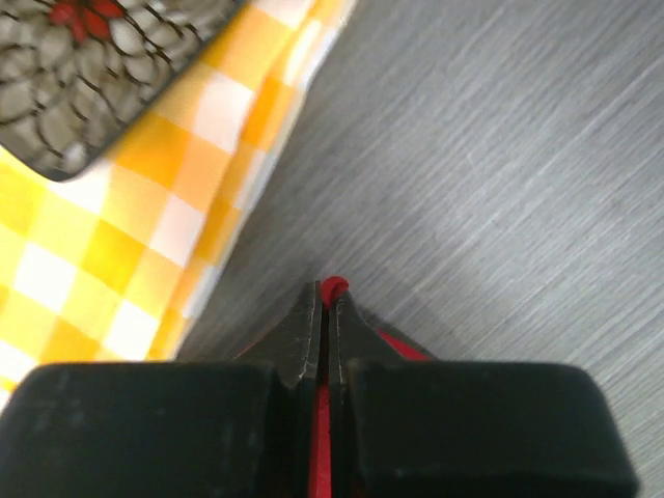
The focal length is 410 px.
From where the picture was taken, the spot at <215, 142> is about 15.3 cm away.
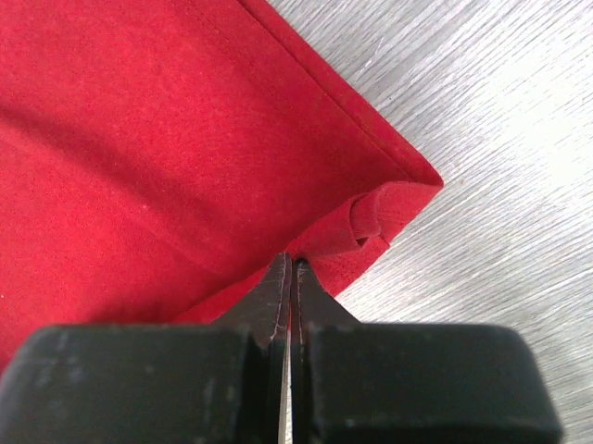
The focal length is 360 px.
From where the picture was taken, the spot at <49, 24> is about 19.0 cm away.
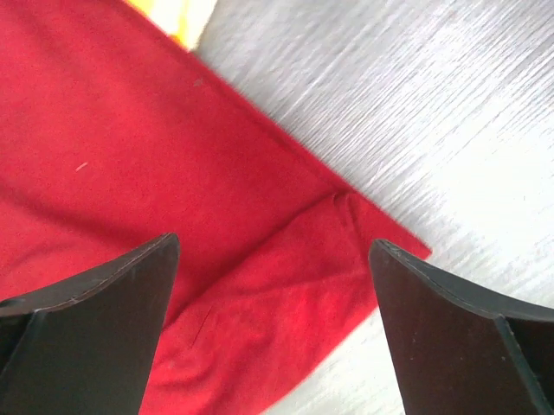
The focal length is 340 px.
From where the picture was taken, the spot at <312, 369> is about 26.2 cm away.
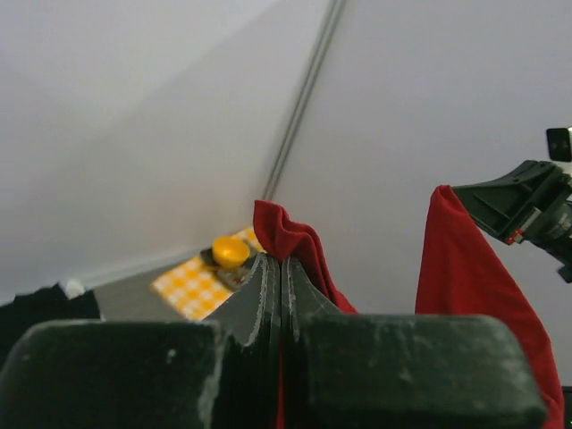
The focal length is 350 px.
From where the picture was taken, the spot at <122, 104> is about 67.6 cm away.
